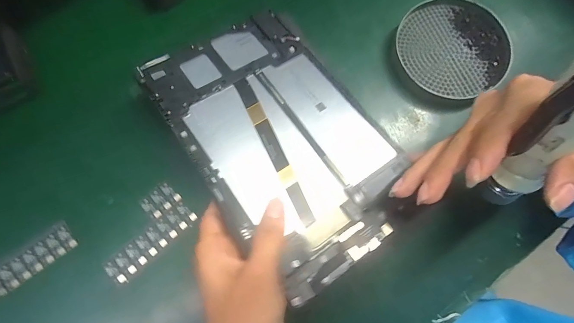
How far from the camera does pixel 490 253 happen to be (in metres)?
0.303

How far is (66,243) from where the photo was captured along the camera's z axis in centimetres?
30.3

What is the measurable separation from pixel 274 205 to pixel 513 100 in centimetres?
16.4

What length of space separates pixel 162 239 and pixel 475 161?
0.265 m

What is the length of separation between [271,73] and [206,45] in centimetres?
7.0

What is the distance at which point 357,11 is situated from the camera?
373 millimetres

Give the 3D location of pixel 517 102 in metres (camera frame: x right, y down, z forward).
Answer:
(0.133, -0.034, 0.190)

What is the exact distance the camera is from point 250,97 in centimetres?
28.6

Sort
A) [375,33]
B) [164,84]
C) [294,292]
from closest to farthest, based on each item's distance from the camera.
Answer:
[294,292] < [164,84] < [375,33]

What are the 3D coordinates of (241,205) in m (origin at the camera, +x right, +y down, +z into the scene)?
(-0.035, 0.034, 0.245)

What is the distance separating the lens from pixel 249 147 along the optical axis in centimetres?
26.6

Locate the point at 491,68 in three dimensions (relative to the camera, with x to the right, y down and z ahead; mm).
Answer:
(208, -95, 335)

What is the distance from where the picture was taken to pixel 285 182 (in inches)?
10.09

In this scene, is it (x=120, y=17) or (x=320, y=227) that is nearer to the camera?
(x=320, y=227)

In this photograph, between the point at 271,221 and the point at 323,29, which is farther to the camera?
the point at 323,29

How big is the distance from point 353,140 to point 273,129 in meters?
0.069

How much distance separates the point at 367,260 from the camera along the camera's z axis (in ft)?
1.011

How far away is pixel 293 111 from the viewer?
11.16 inches

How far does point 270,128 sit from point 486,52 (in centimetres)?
24.4

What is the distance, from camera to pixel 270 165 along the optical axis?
261mm

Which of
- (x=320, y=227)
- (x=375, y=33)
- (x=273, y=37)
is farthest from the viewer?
(x=375, y=33)

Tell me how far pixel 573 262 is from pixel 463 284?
0.089 m

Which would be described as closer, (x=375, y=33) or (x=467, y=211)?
(x=467, y=211)
